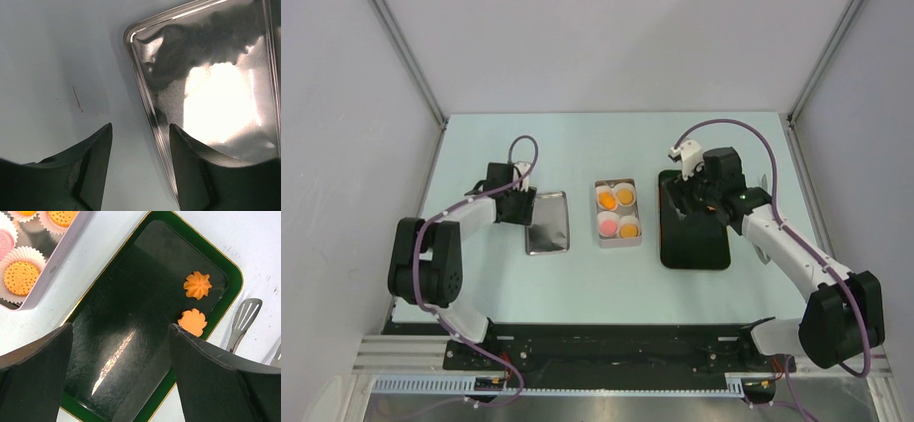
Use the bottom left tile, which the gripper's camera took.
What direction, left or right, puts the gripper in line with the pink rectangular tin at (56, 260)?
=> left
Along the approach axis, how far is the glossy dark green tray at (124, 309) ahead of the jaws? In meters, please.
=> 0.100
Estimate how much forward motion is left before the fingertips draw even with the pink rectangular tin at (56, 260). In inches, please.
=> 5.1
